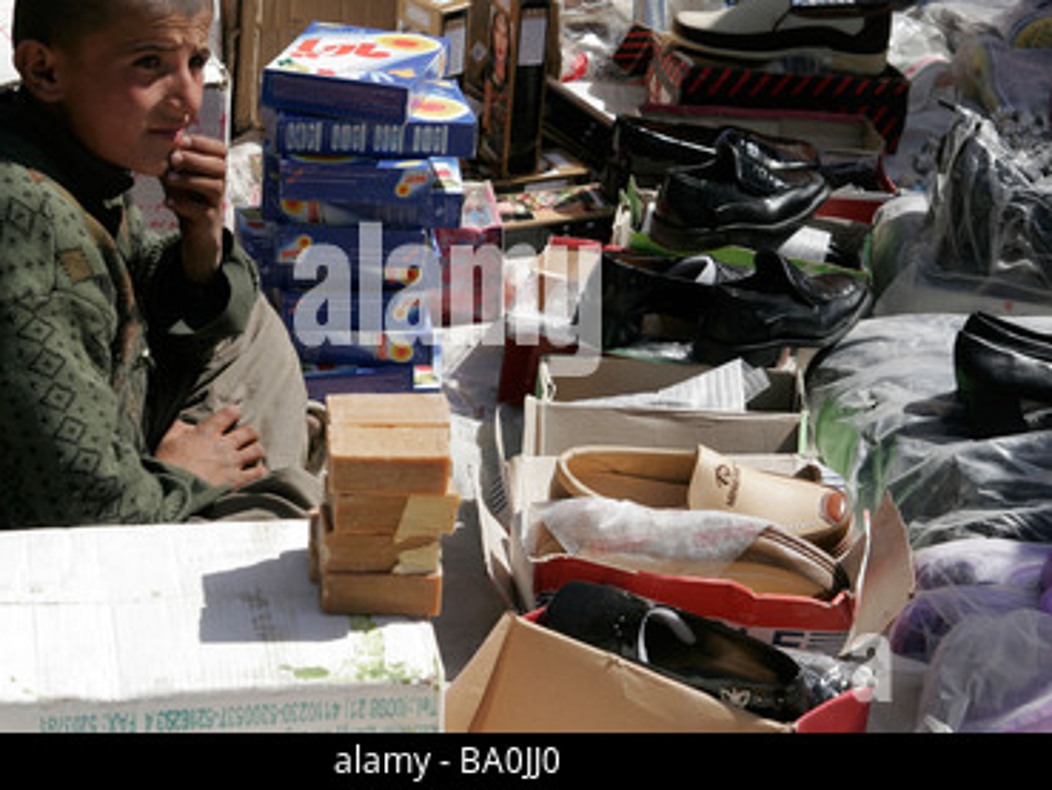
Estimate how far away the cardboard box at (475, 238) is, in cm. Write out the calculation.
Edges: (465, 182), (476, 323)
Real size across the line of sight ≈ 37.1 cm
Size in the image = √((476 - 465)² + (323 - 182)²) = 141 px
Focal length ≈ 1560 px
Distance from the camera = focal length · real size / size in the image = 1560 · 37.1 / 141 = 410.5 cm
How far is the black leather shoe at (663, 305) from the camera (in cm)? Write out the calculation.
Edges: (601, 273), (726, 273)
Real size across the line of sight ≈ 28.8 cm
Size in the image = 726 - 601 = 125 px
Distance from the camera = focal length · real size / size in the image = 1560 · 28.8 / 125 = 359.4 cm
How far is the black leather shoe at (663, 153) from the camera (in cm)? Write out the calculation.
Edges: (610, 153), (714, 153)
Real size across the line of sight ≈ 28.6 cm
Size in the image = 714 - 610 = 104 px
Distance from the camera = focal length · real size / size in the image = 1560 · 28.6 / 104 = 429.0 cm
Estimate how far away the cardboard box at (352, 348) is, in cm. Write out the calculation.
Edges: (289, 331), (431, 332)
Real size across the line of sight ≈ 33.3 cm
Size in the image = √((431 - 289)² + (332 - 331)²) = 142 px
Distance from the camera = focal length · real size / size in the image = 1560 · 33.3 / 142 = 365.8 cm
